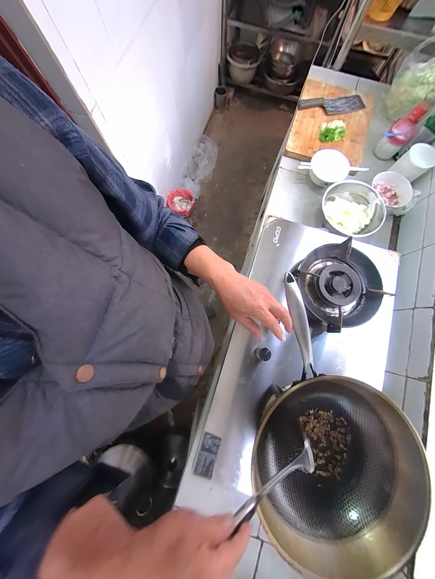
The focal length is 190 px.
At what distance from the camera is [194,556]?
0.676ft

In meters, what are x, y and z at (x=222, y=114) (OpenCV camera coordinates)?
(0.039, -1.509, 1.629)

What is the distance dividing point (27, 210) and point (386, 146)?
3.525 ft

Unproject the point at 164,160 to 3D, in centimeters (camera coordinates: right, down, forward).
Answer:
(-35.1, -85.0, 124.4)

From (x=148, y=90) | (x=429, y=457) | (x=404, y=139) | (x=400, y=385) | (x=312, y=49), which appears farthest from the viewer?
(x=312, y=49)

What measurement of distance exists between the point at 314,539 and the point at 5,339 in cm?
59.6

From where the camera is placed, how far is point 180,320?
1.147 feet

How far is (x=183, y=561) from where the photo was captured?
201mm

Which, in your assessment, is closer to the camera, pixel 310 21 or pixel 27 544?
pixel 27 544

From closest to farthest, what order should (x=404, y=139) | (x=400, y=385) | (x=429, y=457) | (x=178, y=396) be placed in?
(x=178, y=396) < (x=429, y=457) < (x=400, y=385) < (x=404, y=139)

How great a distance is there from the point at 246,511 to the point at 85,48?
1503 mm

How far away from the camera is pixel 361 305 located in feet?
1.78

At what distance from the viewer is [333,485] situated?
406 millimetres

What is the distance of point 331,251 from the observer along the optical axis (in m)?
0.56

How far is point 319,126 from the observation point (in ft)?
2.43

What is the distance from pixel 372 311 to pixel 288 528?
1.661 feet

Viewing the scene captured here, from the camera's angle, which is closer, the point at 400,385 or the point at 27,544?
the point at 27,544

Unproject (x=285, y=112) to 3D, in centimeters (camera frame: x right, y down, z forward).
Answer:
(55.0, -142.7, 153.0)

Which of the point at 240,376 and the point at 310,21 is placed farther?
the point at 310,21

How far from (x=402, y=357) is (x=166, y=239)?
722mm

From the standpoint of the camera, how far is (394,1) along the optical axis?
25.07 inches

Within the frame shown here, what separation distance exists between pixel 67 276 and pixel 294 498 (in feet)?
1.90

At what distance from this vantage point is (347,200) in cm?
68.7
